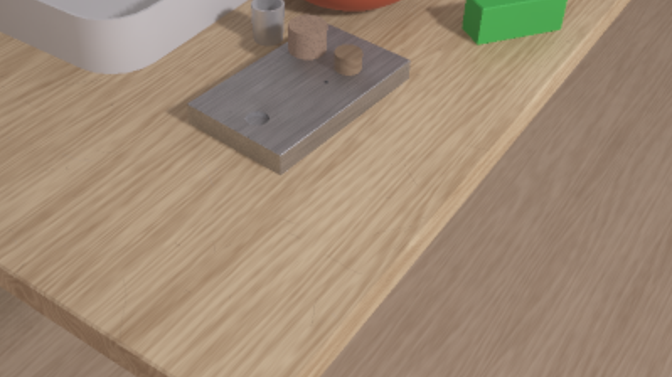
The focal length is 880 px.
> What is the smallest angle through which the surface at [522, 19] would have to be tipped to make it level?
90°
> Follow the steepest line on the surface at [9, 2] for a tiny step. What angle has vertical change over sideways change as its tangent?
90°
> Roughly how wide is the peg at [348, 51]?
2.7cm
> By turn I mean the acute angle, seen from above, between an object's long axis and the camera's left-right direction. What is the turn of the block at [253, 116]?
52°
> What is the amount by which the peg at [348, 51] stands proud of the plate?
1.8cm
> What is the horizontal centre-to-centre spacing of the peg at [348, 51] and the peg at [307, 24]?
5.0cm
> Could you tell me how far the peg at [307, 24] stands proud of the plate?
2.8cm
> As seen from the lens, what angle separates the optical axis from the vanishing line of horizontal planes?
42°
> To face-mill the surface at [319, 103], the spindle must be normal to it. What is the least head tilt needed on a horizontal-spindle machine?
90°
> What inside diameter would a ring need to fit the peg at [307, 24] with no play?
3.8cm
